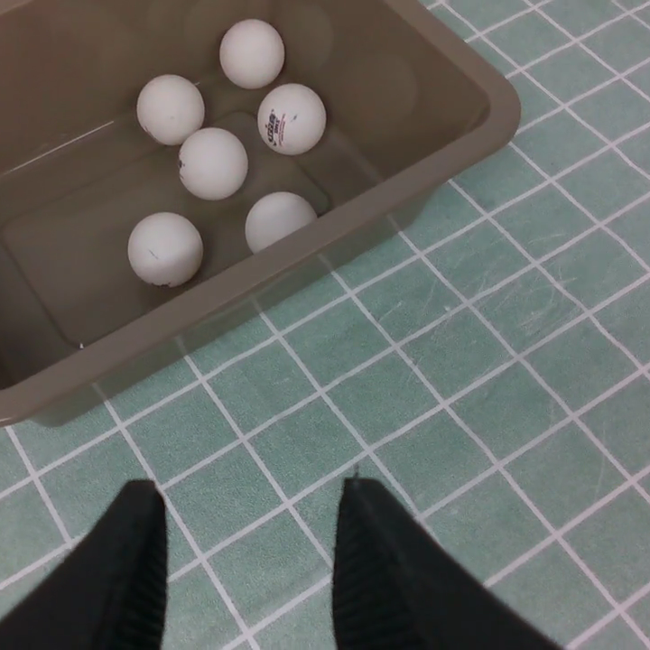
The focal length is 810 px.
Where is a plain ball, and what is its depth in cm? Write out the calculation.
Pixel: (163, 249)
Endpoints: (127, 249), (202, 249)
Size in the image = 202 - 127 = 75 px
Physical size ≈ 4.0 cm
Distance from the camera = focal length * physical size / size in the image = 810 * 4.0 / 75 = 43.2 cm
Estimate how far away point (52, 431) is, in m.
0.410
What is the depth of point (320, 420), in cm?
41.0
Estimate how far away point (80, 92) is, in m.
0.487
